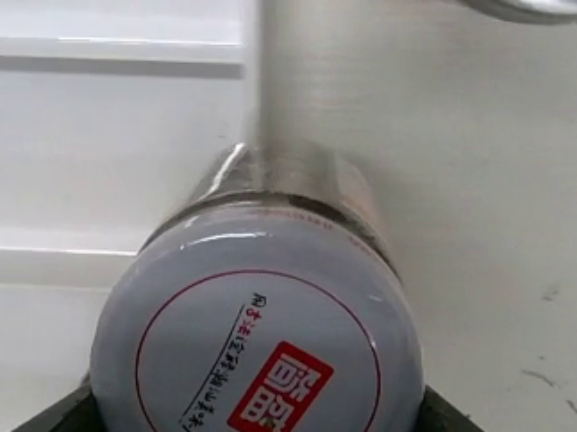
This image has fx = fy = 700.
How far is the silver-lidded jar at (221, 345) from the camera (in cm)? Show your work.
Actual size ~ 6.0 cm
Opposite edges: (93, 387), (401, 288)
Apparent size = sqrt((401 - 93)**2 + (387 - 288)**2) = 324 px
Depth = focal length * actual size / apparent size = 700 * 6.0 / 324 = 13.0 cm
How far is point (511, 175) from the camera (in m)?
0.258
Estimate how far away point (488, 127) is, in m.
0.251
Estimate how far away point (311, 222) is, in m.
0.122
